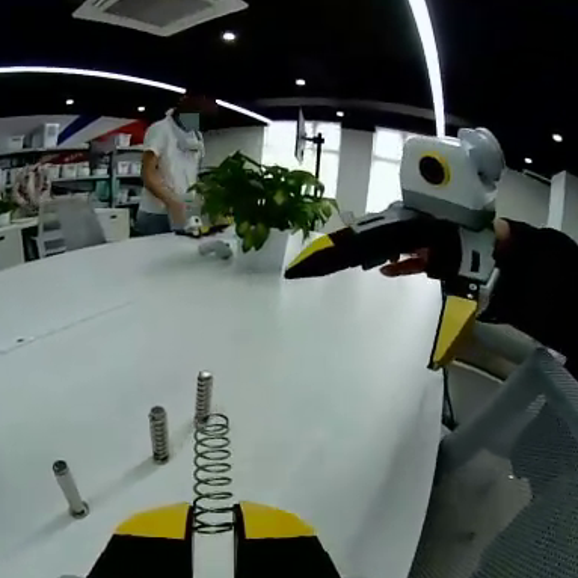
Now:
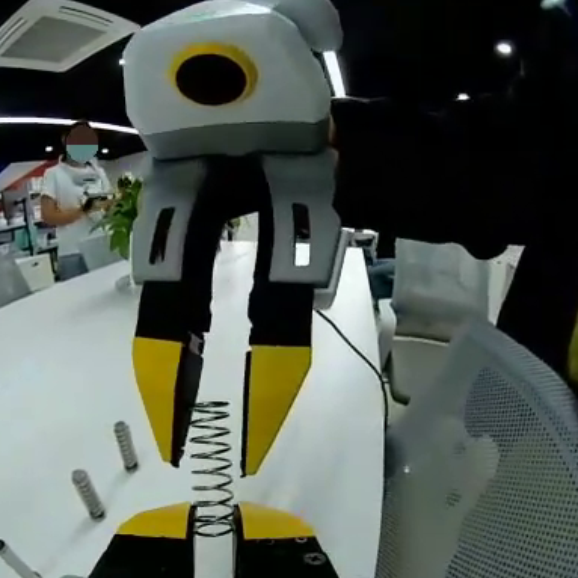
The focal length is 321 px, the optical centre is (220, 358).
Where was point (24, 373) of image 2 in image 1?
[100, 313]
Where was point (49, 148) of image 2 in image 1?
[141, 108]
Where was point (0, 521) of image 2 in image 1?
[58, 445]
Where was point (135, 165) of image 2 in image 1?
[233, 138]
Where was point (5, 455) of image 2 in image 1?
[71, 385]
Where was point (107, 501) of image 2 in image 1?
[174, 447]
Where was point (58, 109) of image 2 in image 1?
[156, 72]
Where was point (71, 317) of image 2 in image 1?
[151, 271]
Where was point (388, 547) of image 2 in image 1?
[422, 547]
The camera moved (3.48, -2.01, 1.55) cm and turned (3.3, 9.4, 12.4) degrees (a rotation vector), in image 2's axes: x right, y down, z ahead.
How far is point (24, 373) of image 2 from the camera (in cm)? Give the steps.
Match in image 1: (100, 313)
Lens distortion: too large to triangulate
Depth: about 51.0 cm
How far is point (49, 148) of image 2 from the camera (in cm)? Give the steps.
Match in image 1: (141, 108)
Lens distortion: too large to triangulate
Depth: about 418.9 cm
